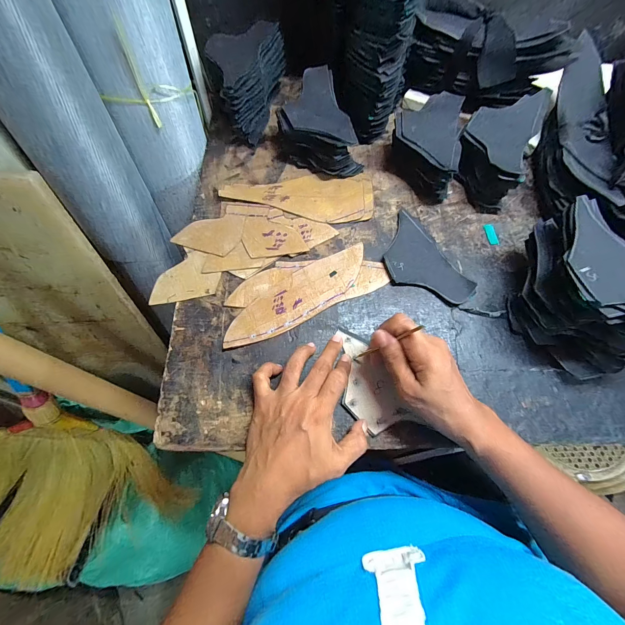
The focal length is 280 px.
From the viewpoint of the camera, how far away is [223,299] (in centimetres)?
35.3

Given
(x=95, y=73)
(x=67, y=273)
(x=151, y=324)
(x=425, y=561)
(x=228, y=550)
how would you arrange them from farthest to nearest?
(x=151, y=324) > (x=67, y=273) > (x=95, y=73) > (x=228, y=550) > (x=425, y=561)

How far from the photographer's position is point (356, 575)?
7.53 inches

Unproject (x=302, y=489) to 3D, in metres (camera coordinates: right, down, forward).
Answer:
(-0.008, 0.156, 0.250)

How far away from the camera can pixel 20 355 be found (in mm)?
373

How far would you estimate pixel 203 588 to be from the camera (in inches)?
8.80

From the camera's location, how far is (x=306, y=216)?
0.403 m

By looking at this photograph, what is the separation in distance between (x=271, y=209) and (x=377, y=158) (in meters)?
0.195

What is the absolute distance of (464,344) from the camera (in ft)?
1.113

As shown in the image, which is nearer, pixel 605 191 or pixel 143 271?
pixel 605 191

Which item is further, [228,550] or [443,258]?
[443,258]

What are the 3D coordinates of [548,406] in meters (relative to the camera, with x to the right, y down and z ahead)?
(0.261, 0.104, 0.314)

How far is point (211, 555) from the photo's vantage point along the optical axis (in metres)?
0.232

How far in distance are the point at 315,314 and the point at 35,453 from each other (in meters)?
0.716

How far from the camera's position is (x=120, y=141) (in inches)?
15.00

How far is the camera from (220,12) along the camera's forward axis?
1.563 ft

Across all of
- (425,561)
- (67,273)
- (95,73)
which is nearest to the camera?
(425,561)

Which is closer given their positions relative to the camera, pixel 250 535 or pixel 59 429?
pixel 250 535

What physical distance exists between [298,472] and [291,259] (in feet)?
0.809

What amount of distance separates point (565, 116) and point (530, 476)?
47.0cm

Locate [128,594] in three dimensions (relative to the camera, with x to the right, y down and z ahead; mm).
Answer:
(-550, 844, 851)

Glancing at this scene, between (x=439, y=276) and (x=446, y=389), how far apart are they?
0.571 feet

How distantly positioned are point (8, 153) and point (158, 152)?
0.523 feet
